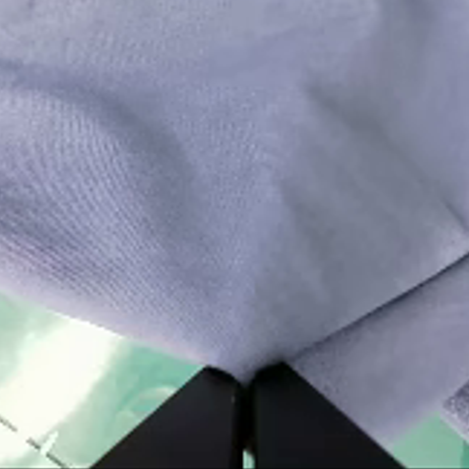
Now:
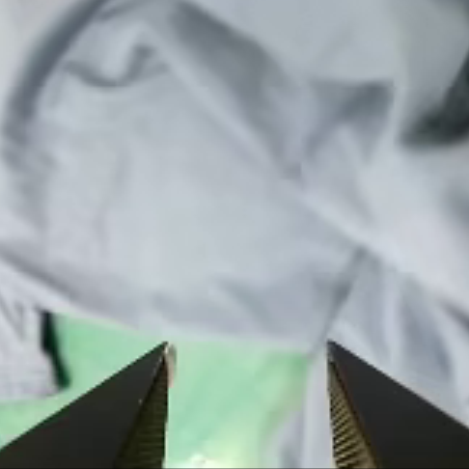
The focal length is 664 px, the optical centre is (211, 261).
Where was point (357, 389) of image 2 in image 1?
on the gripper
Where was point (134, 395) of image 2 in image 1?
on the gripper
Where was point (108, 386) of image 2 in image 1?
on the gripper
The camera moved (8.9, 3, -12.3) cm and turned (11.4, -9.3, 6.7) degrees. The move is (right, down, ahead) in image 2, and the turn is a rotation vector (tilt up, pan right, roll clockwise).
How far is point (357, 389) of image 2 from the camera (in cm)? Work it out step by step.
Match in image 1: it moves with the camera, so can't triangulate
Depth by eye ≈ 13.5 cm
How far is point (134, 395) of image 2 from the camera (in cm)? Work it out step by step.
Match in image 1: it moves with the camera, so can't triangulate
Depth by eye ≈ 13.4 cm
